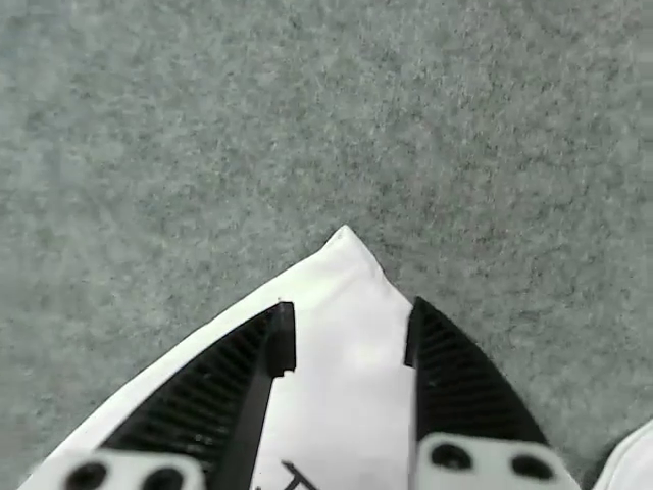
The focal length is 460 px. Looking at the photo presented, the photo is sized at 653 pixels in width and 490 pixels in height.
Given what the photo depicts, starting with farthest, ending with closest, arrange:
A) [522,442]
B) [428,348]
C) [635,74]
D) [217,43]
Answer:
[635,74] → [217,43] → [428,348] → [522,442]

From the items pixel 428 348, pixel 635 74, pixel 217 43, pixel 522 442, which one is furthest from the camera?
pixel 635 74

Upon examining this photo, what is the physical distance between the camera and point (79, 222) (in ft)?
0.521

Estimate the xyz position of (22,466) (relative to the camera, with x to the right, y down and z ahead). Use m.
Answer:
(-0.107, 0.082, 0.168)

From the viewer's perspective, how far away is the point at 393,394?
184 mm

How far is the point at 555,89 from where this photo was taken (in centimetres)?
17.8

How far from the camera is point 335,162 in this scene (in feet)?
0.555

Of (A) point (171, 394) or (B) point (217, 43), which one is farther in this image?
(B) point (217, 43)

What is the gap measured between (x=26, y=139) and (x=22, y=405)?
0.305ft

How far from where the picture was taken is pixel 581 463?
0.207 m

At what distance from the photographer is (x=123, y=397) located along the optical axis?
0.170 m

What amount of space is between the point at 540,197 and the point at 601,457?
123 millimetres

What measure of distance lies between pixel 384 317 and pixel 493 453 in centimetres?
10.4

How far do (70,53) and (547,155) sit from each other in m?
0.174

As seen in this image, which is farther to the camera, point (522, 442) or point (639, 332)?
point (639, 332)

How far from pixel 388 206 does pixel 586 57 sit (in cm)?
9.5

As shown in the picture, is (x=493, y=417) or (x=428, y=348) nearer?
(x=493, y=417)

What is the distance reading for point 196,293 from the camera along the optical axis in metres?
0.169

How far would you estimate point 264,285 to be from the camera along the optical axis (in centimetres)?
17.2

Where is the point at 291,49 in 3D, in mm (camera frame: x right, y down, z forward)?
(-9, -66, 161)

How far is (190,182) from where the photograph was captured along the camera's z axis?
16.3 cm

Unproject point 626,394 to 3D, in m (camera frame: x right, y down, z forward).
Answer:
(0.137, 0.068, 0.204)

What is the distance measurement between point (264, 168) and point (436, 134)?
0.065m
